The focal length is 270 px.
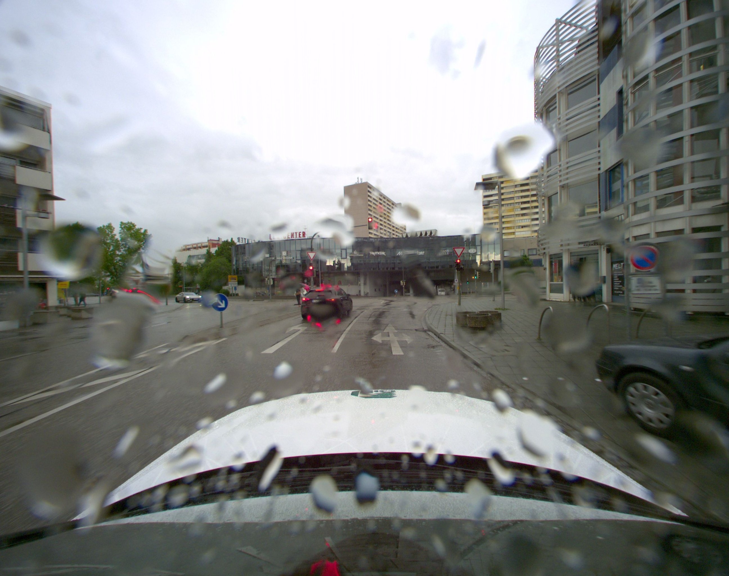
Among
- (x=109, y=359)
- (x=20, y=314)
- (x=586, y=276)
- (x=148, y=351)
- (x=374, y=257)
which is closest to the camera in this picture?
(x=586, y=276)

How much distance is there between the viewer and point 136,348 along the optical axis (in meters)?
6.80

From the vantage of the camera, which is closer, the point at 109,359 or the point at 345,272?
the point at 109,359

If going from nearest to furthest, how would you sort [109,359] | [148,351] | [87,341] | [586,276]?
[586,276], [109,359], [148,351], [87,341]

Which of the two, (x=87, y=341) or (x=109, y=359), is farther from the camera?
(x=87, y=341)

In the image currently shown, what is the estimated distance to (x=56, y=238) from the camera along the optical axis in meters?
19.3

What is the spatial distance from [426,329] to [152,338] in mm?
8772

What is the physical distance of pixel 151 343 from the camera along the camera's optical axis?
7.56 metres

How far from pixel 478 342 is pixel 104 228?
3932 cm

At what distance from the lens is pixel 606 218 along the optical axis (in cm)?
1461

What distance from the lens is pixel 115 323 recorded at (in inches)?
541

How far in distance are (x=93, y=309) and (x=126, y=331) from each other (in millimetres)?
8593

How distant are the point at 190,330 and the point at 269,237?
5517cm

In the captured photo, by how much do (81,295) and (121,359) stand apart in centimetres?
3568

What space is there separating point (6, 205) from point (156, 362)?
83.4 feet

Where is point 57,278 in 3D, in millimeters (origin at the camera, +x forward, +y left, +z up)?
(19219, 22012, 529)

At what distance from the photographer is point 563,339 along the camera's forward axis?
21.5ft

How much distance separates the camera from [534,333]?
734 cm

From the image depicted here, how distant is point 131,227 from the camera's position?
2945 centimetres

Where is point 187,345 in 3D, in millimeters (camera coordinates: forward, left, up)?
(6927, 4633, -1484)

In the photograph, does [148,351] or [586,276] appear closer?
[586,276]

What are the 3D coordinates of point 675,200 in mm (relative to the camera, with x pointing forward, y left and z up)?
(8234, -9245, 2566)

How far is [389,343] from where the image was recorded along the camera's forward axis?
24.2 ft
